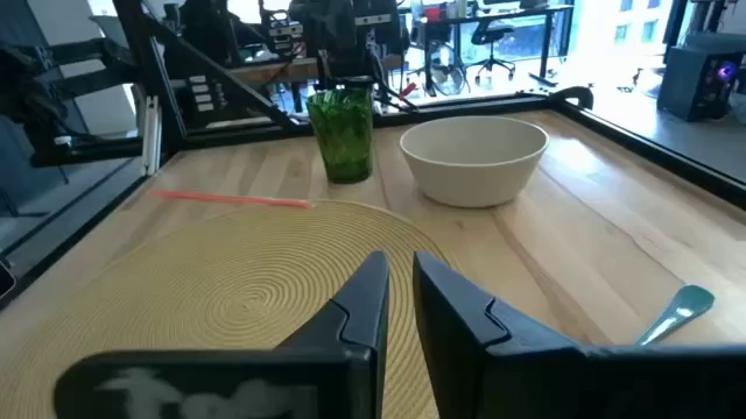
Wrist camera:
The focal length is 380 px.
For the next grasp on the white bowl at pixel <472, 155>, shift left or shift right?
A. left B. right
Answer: B.
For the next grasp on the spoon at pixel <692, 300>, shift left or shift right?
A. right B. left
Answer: A.
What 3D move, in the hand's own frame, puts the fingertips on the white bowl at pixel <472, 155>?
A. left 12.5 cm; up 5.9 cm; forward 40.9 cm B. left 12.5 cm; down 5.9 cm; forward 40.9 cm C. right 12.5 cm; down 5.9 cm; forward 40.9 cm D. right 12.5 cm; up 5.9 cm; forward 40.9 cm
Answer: C.
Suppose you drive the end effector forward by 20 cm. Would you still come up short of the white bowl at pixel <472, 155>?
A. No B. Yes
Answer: B.
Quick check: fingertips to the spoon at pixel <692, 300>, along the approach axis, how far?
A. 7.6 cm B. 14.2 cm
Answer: B.
